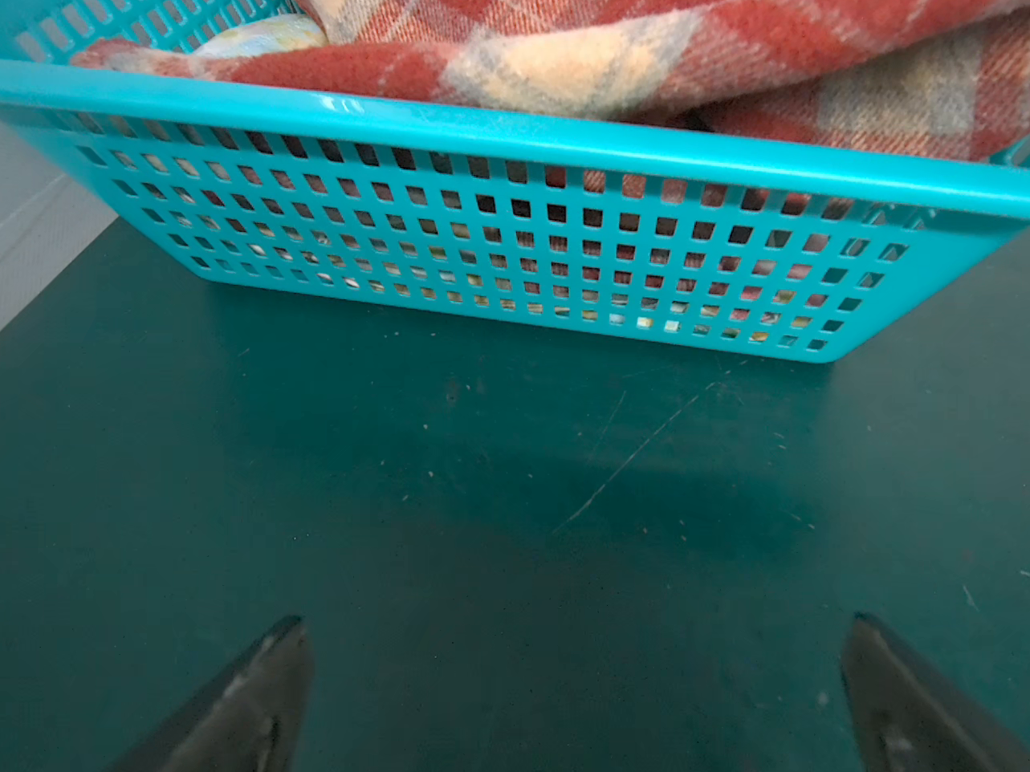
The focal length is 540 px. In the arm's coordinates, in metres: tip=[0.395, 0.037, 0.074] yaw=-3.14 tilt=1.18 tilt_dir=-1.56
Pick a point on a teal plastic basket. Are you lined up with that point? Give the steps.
Teal plastic basket: at (564, 130)
Spot straight below the gripper: (580, 724)
Error right in the picture ≈ 0.000 m
Error up in the picture ≈ 0.093 m
Picture right, in the arm's axes = (cos(yaw), sin(yaw)) = (cos(-3.14), sin(-3.14)) = (-1.000, -0.002)
Picture up, in the arm's axes = (-sin(yaw), cos(yaw)) = (0.002, -1.000)
Move = error right · picture right + error up · picture up = 0.000 · (-1.000, -0.002) + 0.093 · (0.002, -1.000) = (0.000, -0.093) m
New position = tip + move = (0.395, 0.037) + (0.000, -0.093) = (0.395, -0.056) m
Distance to move = √(0.000² + (-0.093)²) = 0.093 m
Lined up (within 0.02 m)? 0.093 ≥ 0.02, so no
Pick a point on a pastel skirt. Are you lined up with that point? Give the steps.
Pastel skirt: at (263, 35)
Spot straight below the gripper: (580, 724)
Error right in the picture ≈ -0.137 m
Error up in the picture ≈ 0.237 m
Picture right, in the arm's axes = (cos(yaw), sin(yaw)) = (cos(-3.14), sin(-3.14)) = (-1.000, -0.002)
Picture up, in the arm's axes = (-sin(yaw), cos(yaw)) = (0.002, -1.000)
Move = error right · picture right + error up · picture up = -0.137 · (-1.000, -0.002) + 0.237 · (0.002, -1.000) = (0.137, -0.237) m
New position = tip + move = (0.395, 0.037) + (0.137, -0.237) = (0.532, -0.200) m
Distance to move = √(0.137² + (-0.237)²) = 0.274 m
Lined up (within 0.02 m)? 0.274 ≥ 0.02, so no
